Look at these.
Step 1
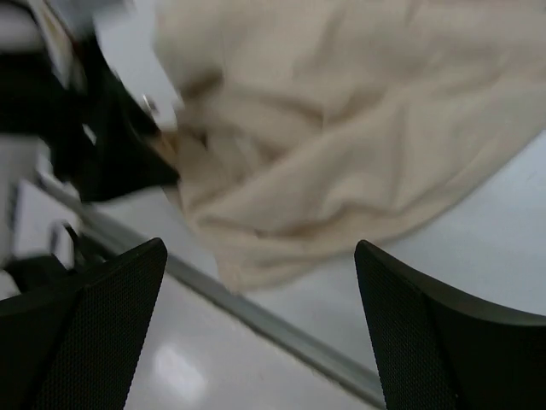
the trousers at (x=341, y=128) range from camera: 29.4 centimeters
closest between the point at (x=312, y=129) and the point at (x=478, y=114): the point at (x=478, y=114)
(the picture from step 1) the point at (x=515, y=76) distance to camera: 24.3 centimeters
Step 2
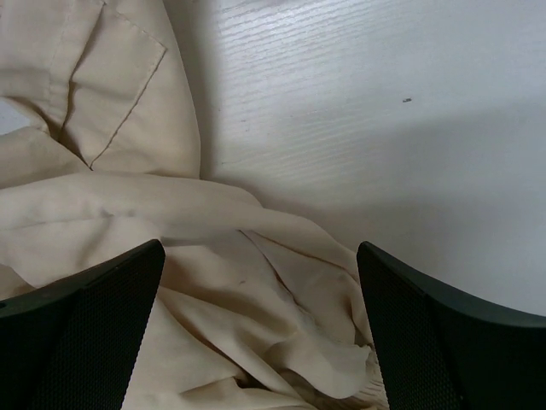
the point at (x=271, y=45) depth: 16.5 centimeters
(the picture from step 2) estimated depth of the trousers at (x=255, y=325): 19.4 centimeters
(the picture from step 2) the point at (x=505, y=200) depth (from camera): 16.8 centimeters
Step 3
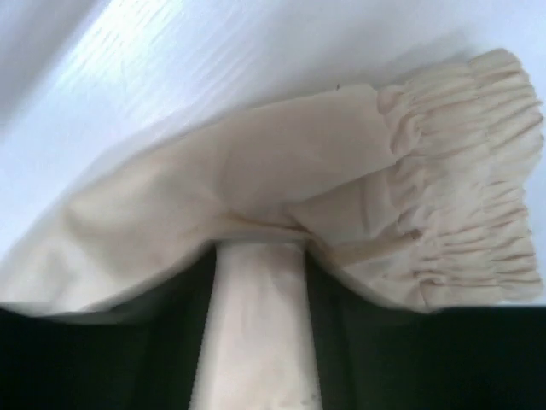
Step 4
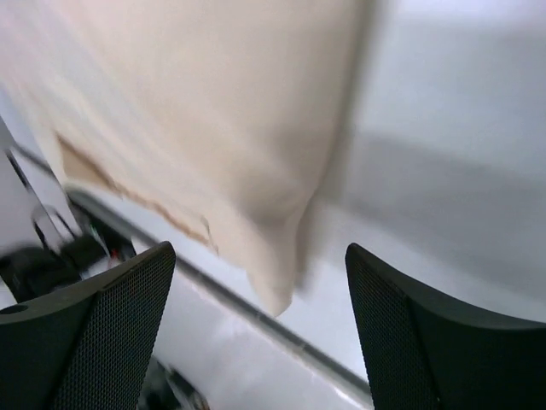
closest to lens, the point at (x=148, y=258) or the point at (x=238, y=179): the point at (x=148, y=258)
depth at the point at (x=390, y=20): 12.5 centimeters
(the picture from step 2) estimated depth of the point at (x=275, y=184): 19.2 centimeters
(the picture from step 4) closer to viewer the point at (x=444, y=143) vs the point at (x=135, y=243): the point at (x=444, y=143)
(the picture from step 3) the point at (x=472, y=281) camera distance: 15.3 centimeters
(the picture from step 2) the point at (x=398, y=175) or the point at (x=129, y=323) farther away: the point at (x=398, y=175)
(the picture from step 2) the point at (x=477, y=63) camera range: 14.9 centimeters
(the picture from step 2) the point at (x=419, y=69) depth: 15.5 centimeters
